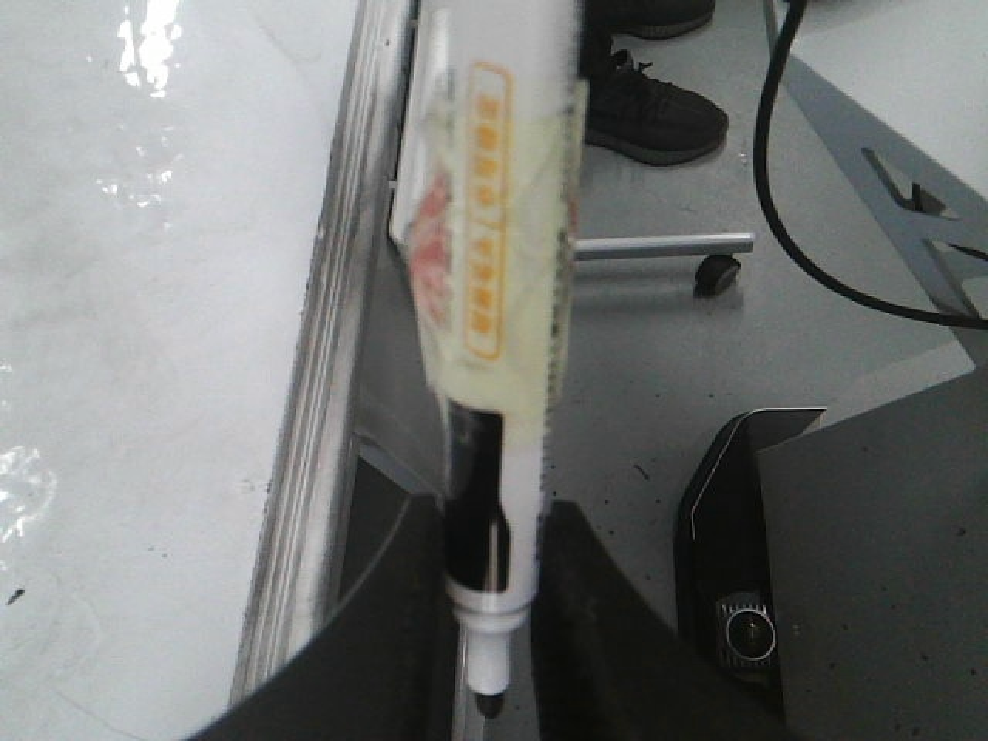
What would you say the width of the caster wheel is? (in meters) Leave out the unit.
0.056

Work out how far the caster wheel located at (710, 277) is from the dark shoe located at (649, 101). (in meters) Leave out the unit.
0.312

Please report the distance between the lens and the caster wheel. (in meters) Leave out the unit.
1.106

